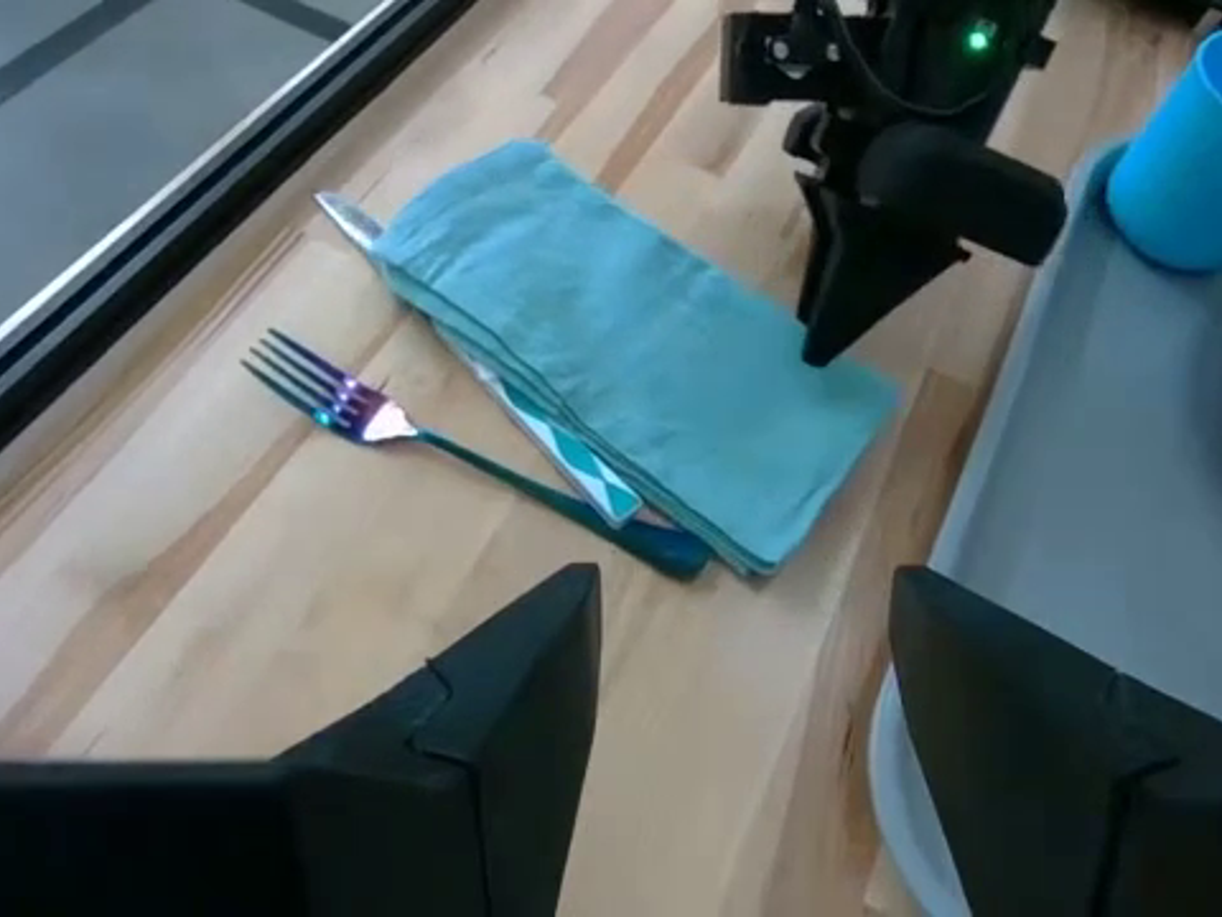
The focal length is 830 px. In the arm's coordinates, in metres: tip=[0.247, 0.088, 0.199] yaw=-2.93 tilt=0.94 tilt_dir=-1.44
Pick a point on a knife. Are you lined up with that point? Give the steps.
Knife: pixel (579, 462)
Where the gripper would land if it went straight down: (651, 853)
Gap right in the image: about -0.035 m
Gap up in the image: about 0.147 m
Image right, in the arm's axes = (cos(yaw), sin(yaw)) = (cos(-2.93), sin(-2.93)) = (-0.978, -0.210)
Image up, in the arm's axes = (-sin(yaw), cos(yaw)) = (0.210, -0.978)
Move = gap right * image right + gap up * image up = -0.035 * (-0.978, -0.210) + 0.147 * (0.210, -0.978) = (0.065, -0.136) m
Goal = tip + move = (0.247, 0.088) + (0.065, -0.136) = (0.312, -0.048) m
Distance to move = sqrt(0.065^2 + (-0.136)^2) = 0.151 m
Lined up (within 0.02 m)? 0.151 >= 0.02, so no
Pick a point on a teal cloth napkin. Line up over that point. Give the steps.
Teal cloth napkin: pixel (617, 329)
Where the gripper would land if it went straight down: (651, 853)
Gap right in the image: about -0.022 m
Gap up in the image: about 0.215 m
Image right, in the arm's axes = (cos(yaw), sin(yaw)) = (cos(-2.93), sin(-2.93)) = (-0.978, -0.210)
Image up, in the arm's axes = (-sin(yaw), cos(yaw)) = (0.210, -0.978)
Move = gap right * image right + gap up * image up = -0.022 * (-0.978, -0.210) + 0.215 * (0.210, -0.978) = (0.067, -0.206) m
Goal = tip + move = (0.247, 0.088) + (0.067, -0.206) = (0.314, -0.118) m
Distance to move = sqrt(0.067^2 + (-0.206)^2) = 0.217 m
Lined up before moving (within 0.02 m)? 0.217 >= 0.02, so no
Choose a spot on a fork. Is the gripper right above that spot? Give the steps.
Fork: pixel (334, 398)
Where the gripper would land if it went straight down: (651, 853)
Gap right in the image: about -0.140 m
Gap up in the image: about 0.171 m
Image right, in the arm's axes = (cos(yaw), sin(yaw)) = (cos(-2.93), sin(-2.93)) = (-0.978, -0.210)
Image up, in the arm's axes = (-sin(yaw), cos(yaw)) = (0.210, -0.978)
Move = gap right * image right + gap up * image up = -0.140 * (-0.978, -0.210) + 0.171 * (0.210, -0.978) = (0.173, -0.138) m
Goal = tip + move = (0.247, 0.088) + (0.173, -0.138) = (0.420, -0.050) m
Distance to move = sqrt(0.173^2 + (-0.138)^2) = 0.221 m
Lined up (within 0.02 m)? 0.221 >= 0.02, so no
